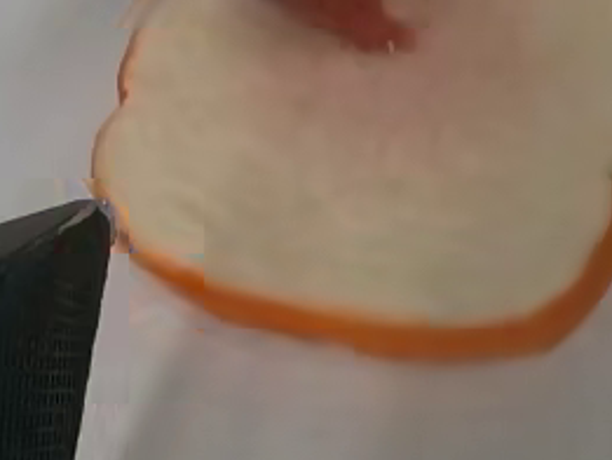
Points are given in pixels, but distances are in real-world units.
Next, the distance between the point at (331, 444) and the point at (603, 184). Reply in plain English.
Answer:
Best guess: 2.3 inches.
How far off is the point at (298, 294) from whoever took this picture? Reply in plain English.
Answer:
It's 5.8 inches away.
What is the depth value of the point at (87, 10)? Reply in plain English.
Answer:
8.0 inches, roughly.
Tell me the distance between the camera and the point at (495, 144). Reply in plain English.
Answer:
Its depth is about 5.9 inches.
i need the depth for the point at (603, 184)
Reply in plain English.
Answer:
I'd say 5.6 inches.
